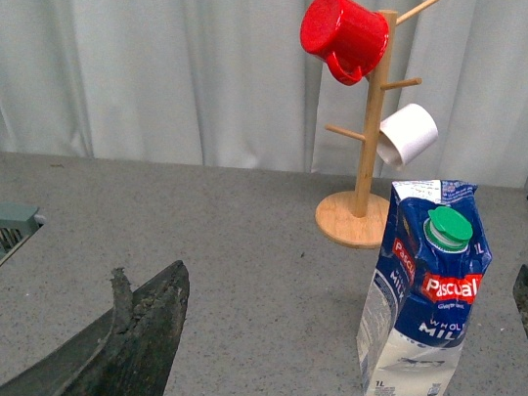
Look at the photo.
If the image is split into two equal columns numbered 0 and 1 from the left, which holds the cup, column 1 or column 0?

Column 1

If a hook dragged the cup horizontally until it lined up with the picture's centre, would it move right or left?

Left

